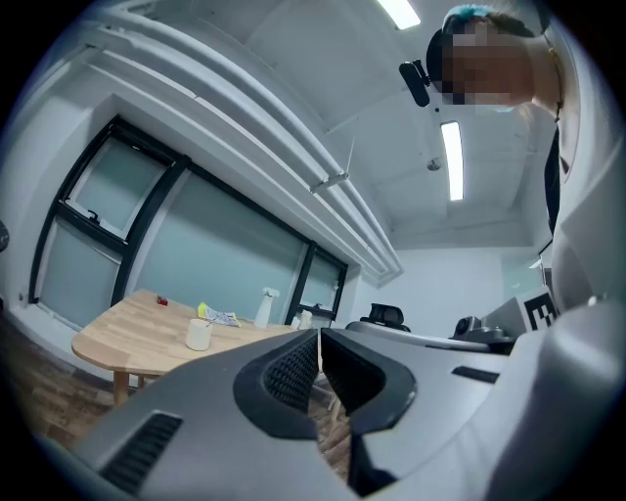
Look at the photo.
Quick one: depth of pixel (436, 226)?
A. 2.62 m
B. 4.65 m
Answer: A.
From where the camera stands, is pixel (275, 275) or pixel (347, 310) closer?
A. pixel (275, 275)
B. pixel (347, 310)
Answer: A.
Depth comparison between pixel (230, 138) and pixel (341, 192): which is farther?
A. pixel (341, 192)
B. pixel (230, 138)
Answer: A.
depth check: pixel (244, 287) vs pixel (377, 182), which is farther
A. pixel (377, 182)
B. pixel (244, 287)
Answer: A.
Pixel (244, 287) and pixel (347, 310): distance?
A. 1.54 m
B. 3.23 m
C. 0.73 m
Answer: A.
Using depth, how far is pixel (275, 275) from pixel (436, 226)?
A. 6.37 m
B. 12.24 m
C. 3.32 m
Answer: C.
